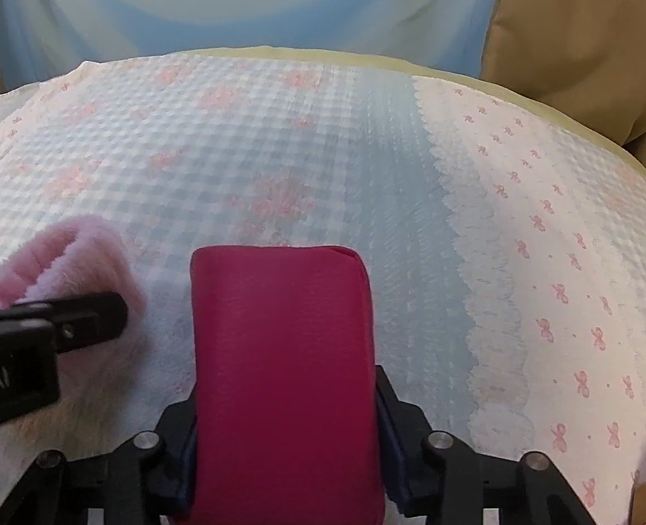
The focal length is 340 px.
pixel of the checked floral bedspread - [346, 141]
